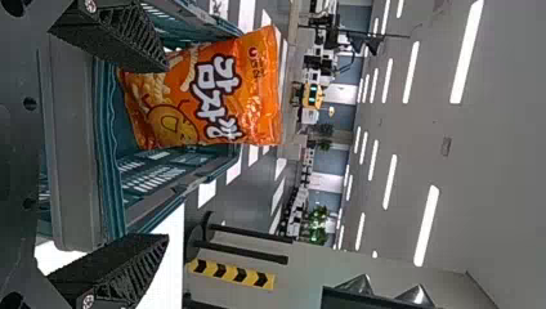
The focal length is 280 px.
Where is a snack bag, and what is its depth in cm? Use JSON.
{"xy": [207, 103], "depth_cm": 38.1}
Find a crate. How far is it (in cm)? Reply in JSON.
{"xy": [115, 187], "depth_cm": 19.2}
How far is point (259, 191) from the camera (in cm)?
527.6
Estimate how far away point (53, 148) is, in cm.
18.2
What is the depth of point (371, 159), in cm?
847.5
